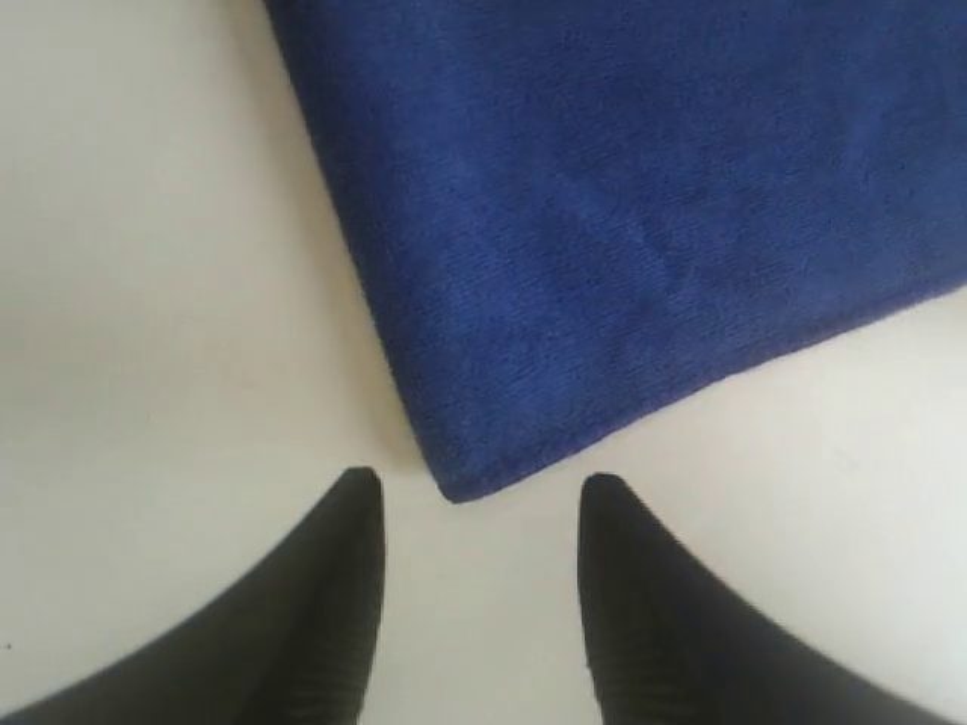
<question>how far left or right do the fingers have to go to be in line with the towel at (635, 225)
Answer in centimeters.</question>
<answer>Looks like 3.5 cm to the right.</answer>
<question>in the cam frame, jaws up or down toward the towel at (635, 225)</question>
<answer>That's a move up.</answer>
<question>Would moving the gripper 8 cm in its pointing direction leave it still before the towel at (635, 225)?</question>
<answer>Nope.</answer>
